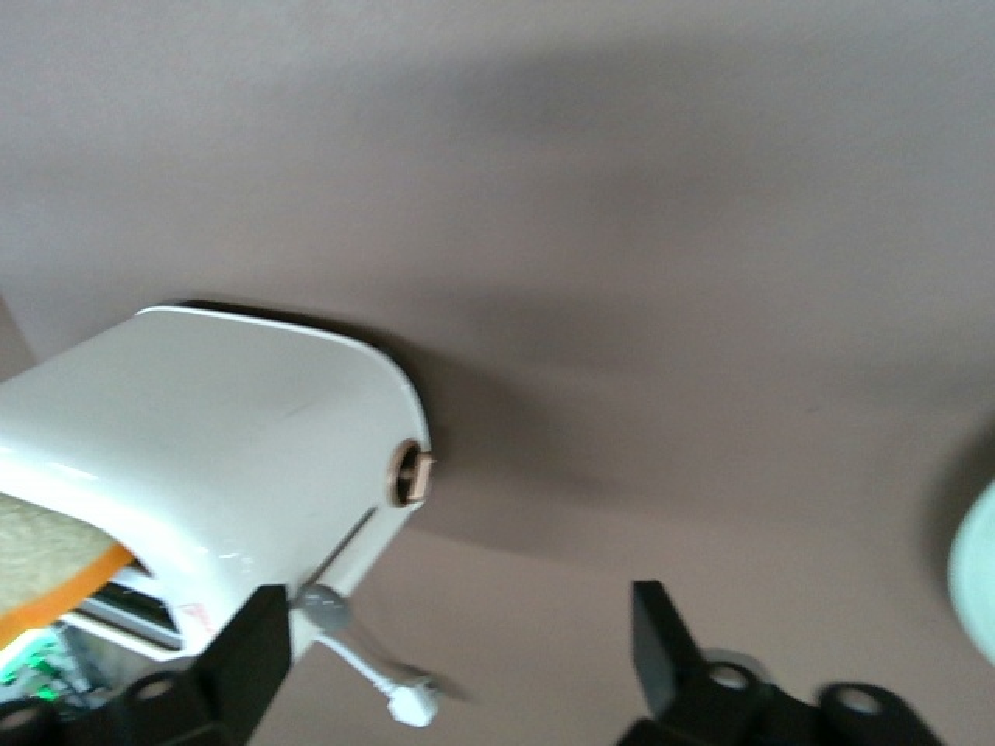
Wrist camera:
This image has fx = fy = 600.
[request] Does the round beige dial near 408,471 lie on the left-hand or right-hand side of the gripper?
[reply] left
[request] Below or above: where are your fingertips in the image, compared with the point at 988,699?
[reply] above
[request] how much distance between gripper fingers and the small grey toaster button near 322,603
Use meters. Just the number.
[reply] 0.135
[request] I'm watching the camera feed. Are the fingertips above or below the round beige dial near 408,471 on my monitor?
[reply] below
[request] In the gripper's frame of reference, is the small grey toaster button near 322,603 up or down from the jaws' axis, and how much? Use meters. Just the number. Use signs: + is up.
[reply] -0.060
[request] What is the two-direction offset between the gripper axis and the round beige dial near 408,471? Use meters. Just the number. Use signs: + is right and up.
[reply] [-0.046, -0.026]
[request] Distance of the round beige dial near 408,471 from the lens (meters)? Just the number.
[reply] 0.341
